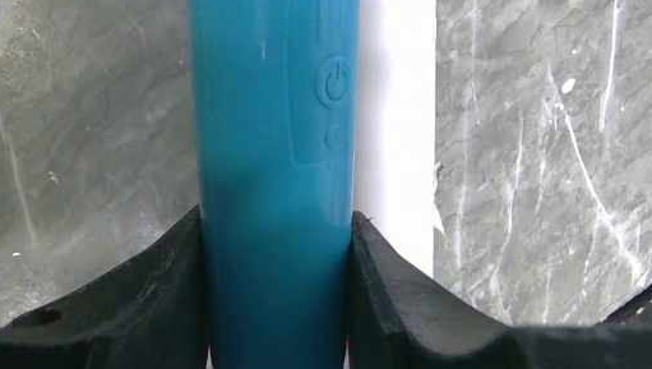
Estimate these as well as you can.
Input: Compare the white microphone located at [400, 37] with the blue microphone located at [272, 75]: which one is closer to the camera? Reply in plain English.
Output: I'd say the blue microphone.
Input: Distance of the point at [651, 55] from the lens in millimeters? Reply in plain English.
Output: Maybe 271 mm.
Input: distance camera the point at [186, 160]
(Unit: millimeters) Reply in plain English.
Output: The point at [186, 160] sits about 198 mm away.
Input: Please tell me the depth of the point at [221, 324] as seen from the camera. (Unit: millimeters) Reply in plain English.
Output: 117 mm.
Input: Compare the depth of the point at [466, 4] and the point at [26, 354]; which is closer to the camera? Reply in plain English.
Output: The point at [26, 354] is closer to the camera.
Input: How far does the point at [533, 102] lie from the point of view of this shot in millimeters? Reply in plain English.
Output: It's roughly 251 mm from the lens.
